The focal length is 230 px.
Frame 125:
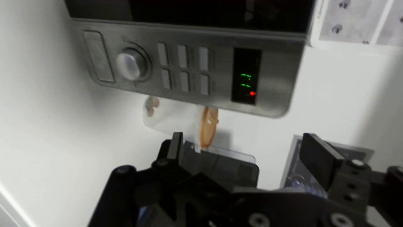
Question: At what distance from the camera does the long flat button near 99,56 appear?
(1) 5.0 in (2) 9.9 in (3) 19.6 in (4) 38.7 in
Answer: (2) 9.9 in

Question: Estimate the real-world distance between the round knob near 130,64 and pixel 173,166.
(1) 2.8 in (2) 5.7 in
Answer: (2) 5.7 in

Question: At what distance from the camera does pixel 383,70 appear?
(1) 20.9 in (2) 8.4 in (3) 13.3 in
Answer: (1) 20.9 in

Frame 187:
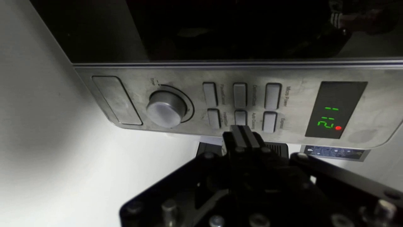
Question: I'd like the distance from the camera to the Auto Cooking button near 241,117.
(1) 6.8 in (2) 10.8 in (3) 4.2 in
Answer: (1) 6.8 in

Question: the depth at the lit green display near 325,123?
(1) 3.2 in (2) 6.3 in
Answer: (2) 6.3 in

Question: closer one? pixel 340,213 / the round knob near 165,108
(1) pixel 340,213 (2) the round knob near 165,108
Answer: (1) pixel 340,213

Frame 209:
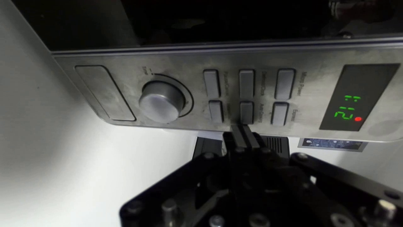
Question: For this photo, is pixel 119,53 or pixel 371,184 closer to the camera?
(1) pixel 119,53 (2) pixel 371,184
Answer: (2) pixel 371,184

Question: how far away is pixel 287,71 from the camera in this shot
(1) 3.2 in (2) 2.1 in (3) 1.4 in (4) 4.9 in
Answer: (4) 4.9 in

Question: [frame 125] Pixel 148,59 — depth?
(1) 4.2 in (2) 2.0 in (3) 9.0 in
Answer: (3) 9.0 in

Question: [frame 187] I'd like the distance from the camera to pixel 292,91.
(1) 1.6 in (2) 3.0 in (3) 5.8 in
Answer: (3) 5.8 in

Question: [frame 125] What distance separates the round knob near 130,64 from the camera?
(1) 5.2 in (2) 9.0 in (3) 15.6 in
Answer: (2) 9.0 in

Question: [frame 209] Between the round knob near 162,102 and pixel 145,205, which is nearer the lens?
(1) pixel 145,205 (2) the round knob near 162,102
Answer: (1) pixel 145,205

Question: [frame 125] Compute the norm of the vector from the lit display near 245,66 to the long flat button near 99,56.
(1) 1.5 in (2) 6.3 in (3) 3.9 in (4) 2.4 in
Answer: (2) 6.3 in

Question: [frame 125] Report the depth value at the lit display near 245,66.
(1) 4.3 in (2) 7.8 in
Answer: (2) 7.8 in

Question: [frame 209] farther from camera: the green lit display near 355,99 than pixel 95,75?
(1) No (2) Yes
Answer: (1) No

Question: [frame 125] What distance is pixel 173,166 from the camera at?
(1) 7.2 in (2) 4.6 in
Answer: (2) 4.6 in

